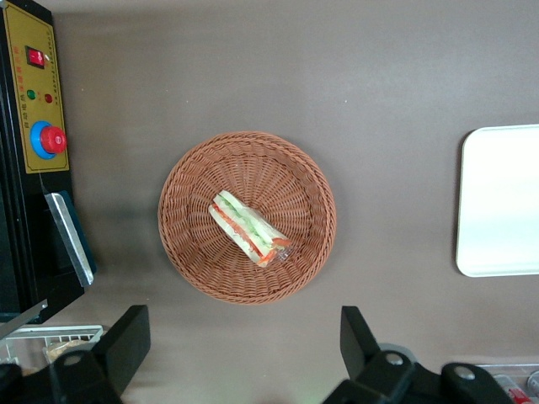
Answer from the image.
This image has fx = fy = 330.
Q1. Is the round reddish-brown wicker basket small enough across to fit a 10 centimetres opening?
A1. nope

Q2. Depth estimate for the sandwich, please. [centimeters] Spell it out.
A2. forty-nine centimetres

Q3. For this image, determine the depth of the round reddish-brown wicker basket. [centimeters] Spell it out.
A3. fifty-four centimetres

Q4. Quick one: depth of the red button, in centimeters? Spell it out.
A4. fifty-one centimetres

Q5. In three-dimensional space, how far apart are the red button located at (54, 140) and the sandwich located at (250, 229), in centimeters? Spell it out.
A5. thirty-four centimetres

